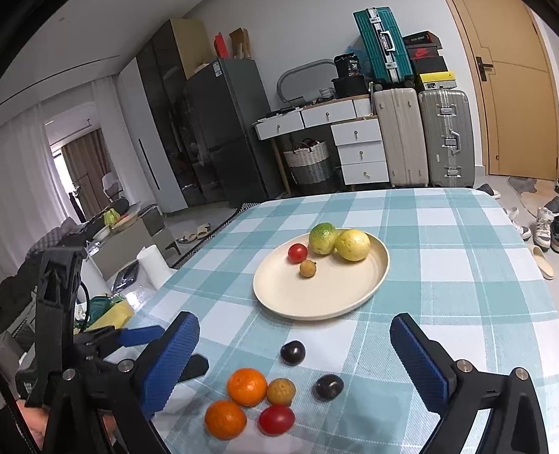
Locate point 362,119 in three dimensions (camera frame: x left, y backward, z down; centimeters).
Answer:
(-55.1, -144.5, -75.4)

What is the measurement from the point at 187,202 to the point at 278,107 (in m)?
1.642

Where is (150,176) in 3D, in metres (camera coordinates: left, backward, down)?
(1.861, -3.001, -0.761)

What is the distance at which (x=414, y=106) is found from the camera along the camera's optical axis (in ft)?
3.921

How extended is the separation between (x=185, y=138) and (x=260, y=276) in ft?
8.353

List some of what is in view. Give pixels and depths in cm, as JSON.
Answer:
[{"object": "green fruit", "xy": [322, 237], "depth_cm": 36.0}, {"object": "small brown fruit", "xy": [308, 268], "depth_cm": 33.2}, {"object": "yellow fruit", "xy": [353, 245], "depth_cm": 31.7}, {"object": "small red tomato", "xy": [297, 253], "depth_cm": 37.6}, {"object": "cream plate", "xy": [345, 297], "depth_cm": 28.2}]

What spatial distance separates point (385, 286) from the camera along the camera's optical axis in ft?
0.914

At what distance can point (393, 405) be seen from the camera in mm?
142

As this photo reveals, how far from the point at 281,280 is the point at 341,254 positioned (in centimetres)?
10.0

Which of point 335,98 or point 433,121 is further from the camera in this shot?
point 335,98

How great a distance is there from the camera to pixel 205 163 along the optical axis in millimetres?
2466

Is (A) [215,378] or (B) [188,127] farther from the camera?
(B) [188,127]

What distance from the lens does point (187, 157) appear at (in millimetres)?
2537

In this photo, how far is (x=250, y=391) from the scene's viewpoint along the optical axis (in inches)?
6.97

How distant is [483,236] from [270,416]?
40.0cm

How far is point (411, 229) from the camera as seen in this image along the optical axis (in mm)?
373

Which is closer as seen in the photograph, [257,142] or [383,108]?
[383,108]

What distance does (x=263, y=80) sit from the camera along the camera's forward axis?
2055 millimetres
